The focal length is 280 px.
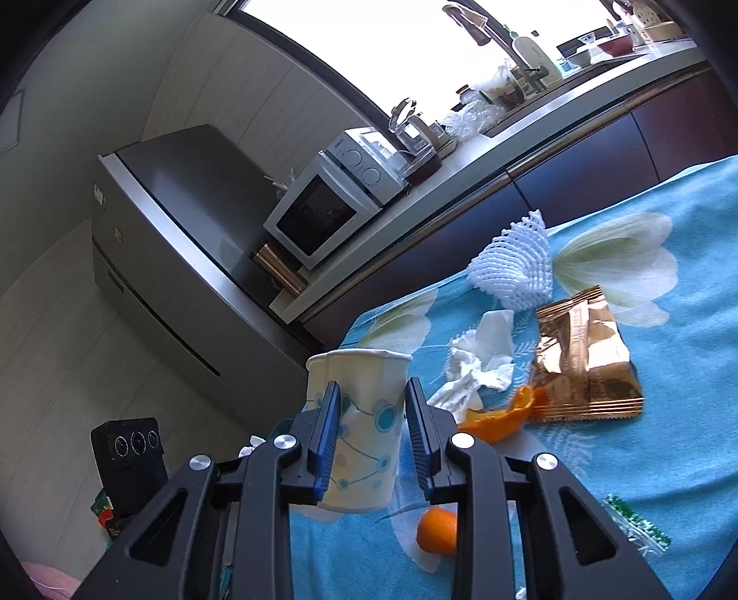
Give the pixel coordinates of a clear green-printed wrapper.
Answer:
(637, 522)

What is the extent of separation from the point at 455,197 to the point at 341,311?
440 millimetres

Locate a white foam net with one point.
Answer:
(514,268)

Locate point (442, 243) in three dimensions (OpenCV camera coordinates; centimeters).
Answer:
(15.2, -16.5, 58.1)

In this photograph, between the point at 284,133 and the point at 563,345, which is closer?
the point at 563,345

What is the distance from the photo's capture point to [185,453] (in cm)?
118.2

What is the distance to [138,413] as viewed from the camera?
107.4 centimetres

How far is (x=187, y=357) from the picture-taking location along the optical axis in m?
1.110

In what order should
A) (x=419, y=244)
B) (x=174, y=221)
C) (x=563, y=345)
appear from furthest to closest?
(x=174, y=221)
(x=419, y=244)
(x=563, y=345)

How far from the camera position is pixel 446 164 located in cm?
63.8

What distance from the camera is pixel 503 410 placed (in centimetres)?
18.3

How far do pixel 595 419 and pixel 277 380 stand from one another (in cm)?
98.2

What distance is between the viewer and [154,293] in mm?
870

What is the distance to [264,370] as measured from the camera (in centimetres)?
95.3

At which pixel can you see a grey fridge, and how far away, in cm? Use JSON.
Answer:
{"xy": [175, 231], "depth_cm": 71.1}

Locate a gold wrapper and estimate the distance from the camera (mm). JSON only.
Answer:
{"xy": [584, 360], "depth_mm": 140}

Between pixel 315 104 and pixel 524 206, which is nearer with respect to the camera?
pixel 524 206

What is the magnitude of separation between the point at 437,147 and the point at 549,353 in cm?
84.9

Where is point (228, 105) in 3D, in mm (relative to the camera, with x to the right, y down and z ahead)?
(-668, -1005, 917)

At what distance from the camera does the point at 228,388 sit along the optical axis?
1.170 metres

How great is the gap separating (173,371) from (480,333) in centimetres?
165.6
